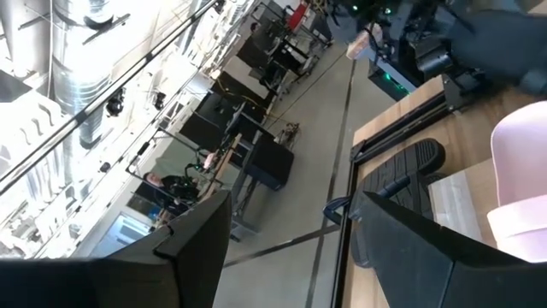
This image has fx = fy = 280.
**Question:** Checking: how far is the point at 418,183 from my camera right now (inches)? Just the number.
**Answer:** 15.3

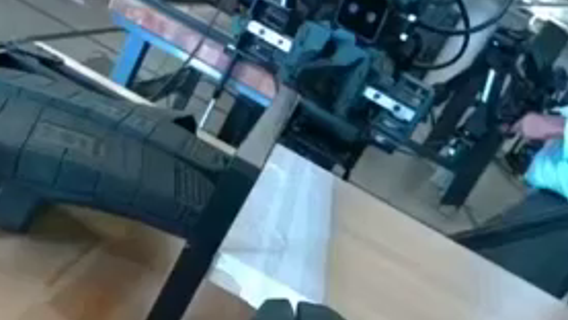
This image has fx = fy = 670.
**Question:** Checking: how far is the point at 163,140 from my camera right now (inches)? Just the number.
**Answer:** 22.6

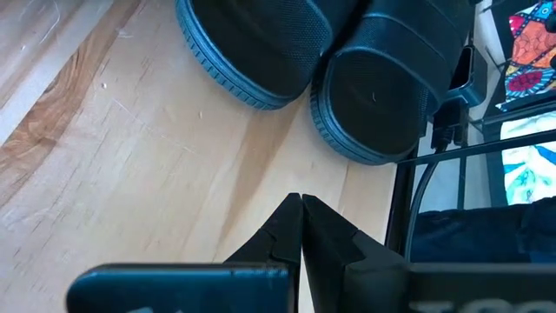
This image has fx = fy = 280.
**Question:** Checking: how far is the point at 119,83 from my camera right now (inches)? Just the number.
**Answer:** 5.6

